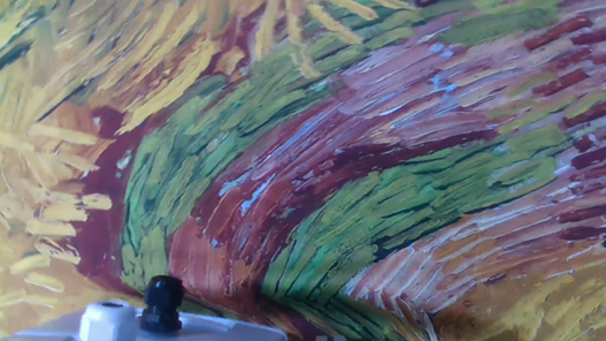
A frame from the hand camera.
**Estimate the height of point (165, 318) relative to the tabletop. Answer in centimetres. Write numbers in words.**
eight centimetres

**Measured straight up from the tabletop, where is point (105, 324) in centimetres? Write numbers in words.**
sixteen centimetres

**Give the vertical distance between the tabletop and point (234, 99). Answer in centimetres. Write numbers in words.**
zero centimetres

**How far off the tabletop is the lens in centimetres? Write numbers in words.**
forty-three centimetres

